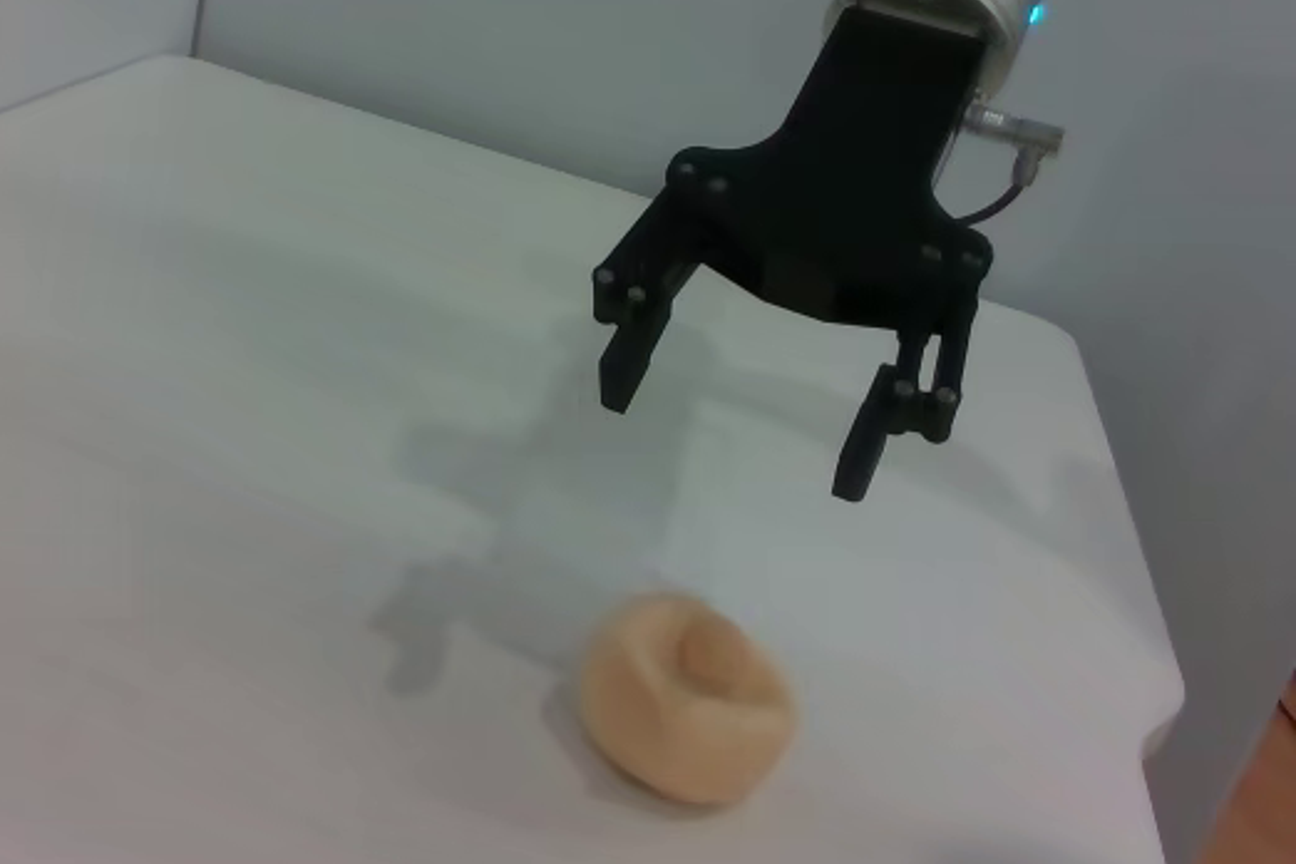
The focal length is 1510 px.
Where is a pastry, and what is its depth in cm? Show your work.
Location: (686, 696)
Edges: (593, 632), (770, 769)
Size in pixels = √((770 - 593)² + (769 - 632)²) = 224 px
Real size ≈ 6.1 cm
Distance = focal length × real size / size in pixels = 1510 × 6.1 / 224 = 41.1 cm
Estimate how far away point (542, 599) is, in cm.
50.1
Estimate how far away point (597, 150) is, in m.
0.940
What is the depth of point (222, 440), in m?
0.543
